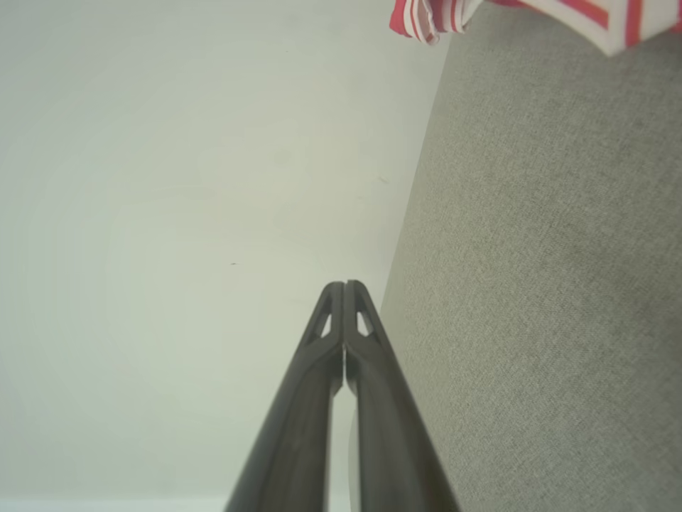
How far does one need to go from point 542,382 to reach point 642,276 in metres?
0.07

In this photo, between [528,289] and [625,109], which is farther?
[528,289]

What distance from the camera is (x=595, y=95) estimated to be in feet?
0.56

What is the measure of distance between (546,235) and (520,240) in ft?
0.07

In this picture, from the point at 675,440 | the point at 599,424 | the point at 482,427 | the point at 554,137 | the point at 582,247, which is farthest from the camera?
the point at 482,427

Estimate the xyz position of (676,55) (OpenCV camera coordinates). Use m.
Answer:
(0.133, -0.080, 0.131)

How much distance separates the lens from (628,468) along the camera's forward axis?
0.414ft

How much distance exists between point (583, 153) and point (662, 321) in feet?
0.30

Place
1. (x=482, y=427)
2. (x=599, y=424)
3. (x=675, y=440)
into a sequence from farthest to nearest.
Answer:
(x=482, y=427) → (x=599, y=424) → (x=675, y=440)

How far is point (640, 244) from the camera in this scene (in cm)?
13.6

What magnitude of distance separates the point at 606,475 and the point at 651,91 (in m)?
0.17

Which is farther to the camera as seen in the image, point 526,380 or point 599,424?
point 526,380

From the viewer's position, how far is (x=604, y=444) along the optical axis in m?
0.14

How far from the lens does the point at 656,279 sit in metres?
0.13

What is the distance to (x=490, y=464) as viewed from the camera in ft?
0.69

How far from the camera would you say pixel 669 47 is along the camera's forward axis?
13.4 cm

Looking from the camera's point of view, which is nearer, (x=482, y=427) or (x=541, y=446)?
(x=541, y=446)

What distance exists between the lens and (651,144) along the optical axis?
0.14 metres

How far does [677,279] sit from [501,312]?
106mm

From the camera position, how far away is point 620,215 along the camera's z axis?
14.7 centimetres

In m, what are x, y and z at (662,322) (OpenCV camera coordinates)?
(0.123, 0.025, 0.123)

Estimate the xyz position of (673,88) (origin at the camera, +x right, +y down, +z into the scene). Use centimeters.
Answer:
(13.1, -6.7, 13.1)
